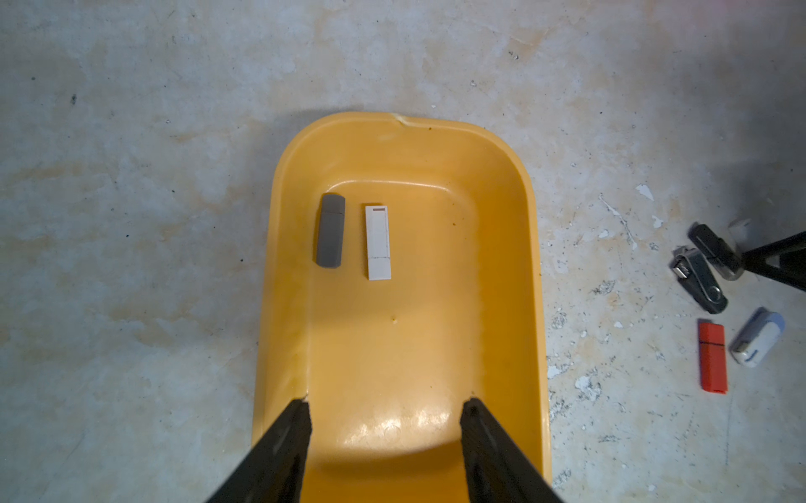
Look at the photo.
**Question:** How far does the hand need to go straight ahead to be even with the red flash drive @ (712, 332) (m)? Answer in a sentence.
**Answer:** Depth-wise, along the approach, the red flash drive @ (712, 332) lies in front of the fingers by 0.129 m.

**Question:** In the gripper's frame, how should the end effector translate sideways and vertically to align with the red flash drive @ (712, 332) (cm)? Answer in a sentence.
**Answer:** To line the gripper up with the red flash drive @ (712, 332) in its own frame, it should move 28.3 cm to the right and 8.3 cm down.

